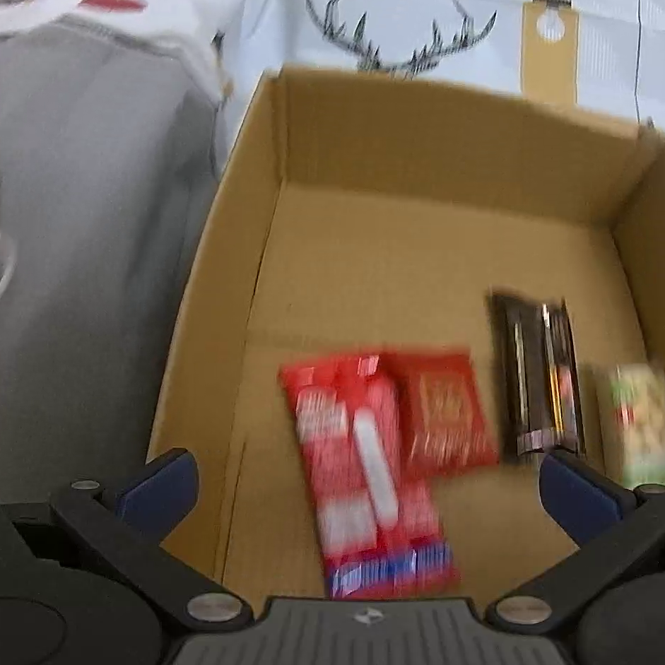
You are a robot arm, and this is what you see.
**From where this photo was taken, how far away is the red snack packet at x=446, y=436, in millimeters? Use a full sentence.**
Seen from the camera, the red snack packet at x=446, y=436 lies at a depth of 279 millimeters.

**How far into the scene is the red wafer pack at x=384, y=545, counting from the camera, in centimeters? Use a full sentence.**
Measured from the camera, the red wafer pack at x=384, y=545 is 24.5 centimeters away.

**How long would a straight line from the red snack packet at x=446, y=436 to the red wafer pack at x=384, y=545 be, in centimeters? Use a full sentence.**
The 3D distance between the red snack packet at x=446, y=436 and the red wafer pack at x=384, y=545 comes to 6.9 centimeters.

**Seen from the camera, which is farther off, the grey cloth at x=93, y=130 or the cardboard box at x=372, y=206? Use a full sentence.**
Seen from the camera, of the grey cloth at x=93, y=130 and the cardboard box at x=372, y=206 the further one is the cardboard box.

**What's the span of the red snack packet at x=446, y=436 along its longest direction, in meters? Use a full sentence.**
The estimate for the length of the red snack packet at x=446, y=436 is 0.071 meters.

